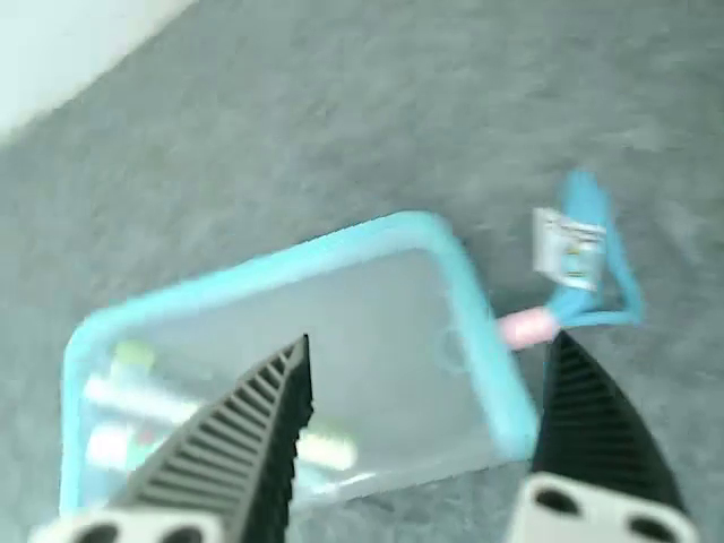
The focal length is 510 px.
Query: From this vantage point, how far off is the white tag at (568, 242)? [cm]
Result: It's about 24.1 cm away.
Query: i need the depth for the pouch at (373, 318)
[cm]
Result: Maybe 24.7 cm.
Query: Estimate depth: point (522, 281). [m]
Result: 0.241 m, roughly.
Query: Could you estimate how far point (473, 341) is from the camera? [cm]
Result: 22.0 cm, roughly.
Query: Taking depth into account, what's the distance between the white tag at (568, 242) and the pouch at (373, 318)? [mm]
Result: About 99 mm apart.
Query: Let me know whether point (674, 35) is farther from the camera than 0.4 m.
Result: No.
